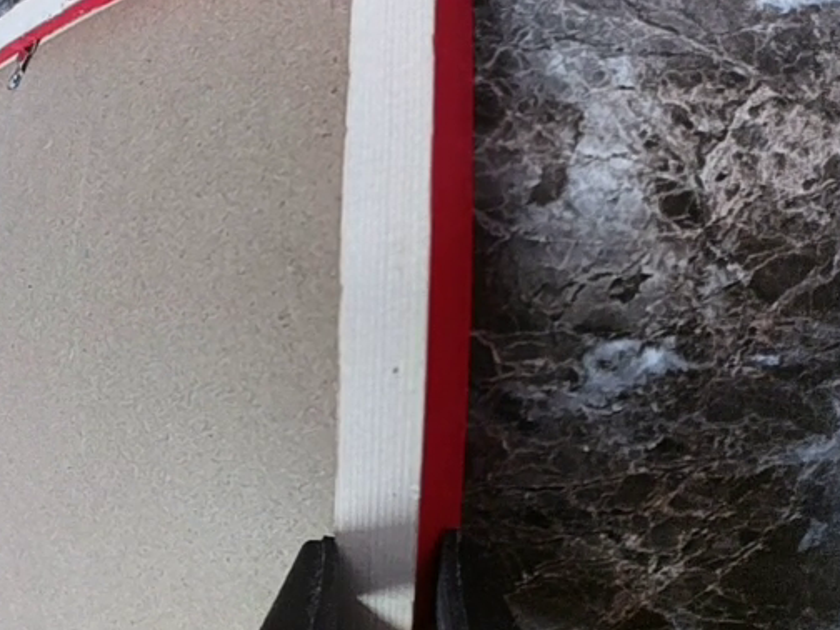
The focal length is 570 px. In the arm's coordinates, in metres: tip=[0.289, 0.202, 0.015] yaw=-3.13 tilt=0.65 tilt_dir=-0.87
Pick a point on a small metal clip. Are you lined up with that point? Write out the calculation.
Small metal clip: pixel (29, 52)
Where the gripper would land, going straight down: (388, 564)
Offset right in the picture ≈ -0.144 m
Offset up in the picture ≈ 0.135 m
Picture right, in the arm's axes = (cos(yaw), sin(yaw)) = (cos(-3.13), sin(-3.13)) = (-1.000, -0.012)
Picture up, in the arm's axes = (-sin(yaw), cos(yaw)) = (0.012, -1.000)
Move = offset right × picture right + offset up × picture up = -0.144 × (-1.000, -0.012) + 0.135 × (0.012, -1.000) = (0.146, -0.133) m
Target = tip + move = (0.289, 0.202) + (0.146, -0.133) = (0.435, 0.069) m
Length of the move = √(0.146² + (-0.133)²) = 0.197 m
Lined up (within 0.02 m)? 0.197 ≥ 0.02, so no
